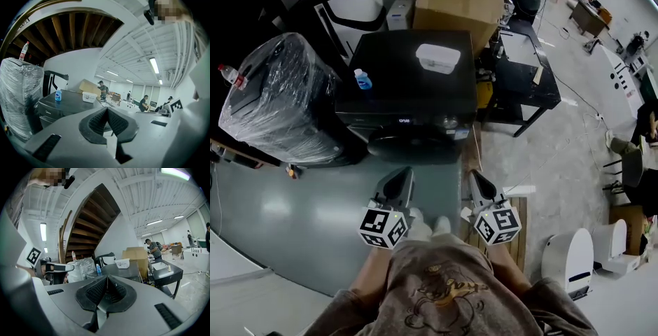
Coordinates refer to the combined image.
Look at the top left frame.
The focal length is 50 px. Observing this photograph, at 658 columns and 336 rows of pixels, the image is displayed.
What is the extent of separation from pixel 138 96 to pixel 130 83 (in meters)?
1.67

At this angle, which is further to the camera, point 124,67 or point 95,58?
point 124,67

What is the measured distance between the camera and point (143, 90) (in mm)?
4280

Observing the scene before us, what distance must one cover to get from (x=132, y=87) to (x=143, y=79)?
146.0 cm

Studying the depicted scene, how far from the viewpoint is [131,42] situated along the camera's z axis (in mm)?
1065

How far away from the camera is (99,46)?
1612mm

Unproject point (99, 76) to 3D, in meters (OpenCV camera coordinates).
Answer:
(-0.704, -0.818, 5.640)

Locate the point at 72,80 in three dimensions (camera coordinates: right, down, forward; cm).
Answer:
(-107.6, -8.9, 140.2)

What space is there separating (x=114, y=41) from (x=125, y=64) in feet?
6.32

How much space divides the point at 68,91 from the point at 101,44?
1.91 metres

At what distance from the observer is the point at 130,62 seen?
239.6cm

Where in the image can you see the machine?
(62, 105)

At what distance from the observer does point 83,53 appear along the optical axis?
1467 mm

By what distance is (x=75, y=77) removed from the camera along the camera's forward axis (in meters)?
1.45

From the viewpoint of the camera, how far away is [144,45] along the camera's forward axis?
1.09 m

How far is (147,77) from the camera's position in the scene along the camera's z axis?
131.60 inches

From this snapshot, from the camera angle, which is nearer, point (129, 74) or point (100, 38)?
point (100, 38)

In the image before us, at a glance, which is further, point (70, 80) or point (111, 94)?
point (111, 94)
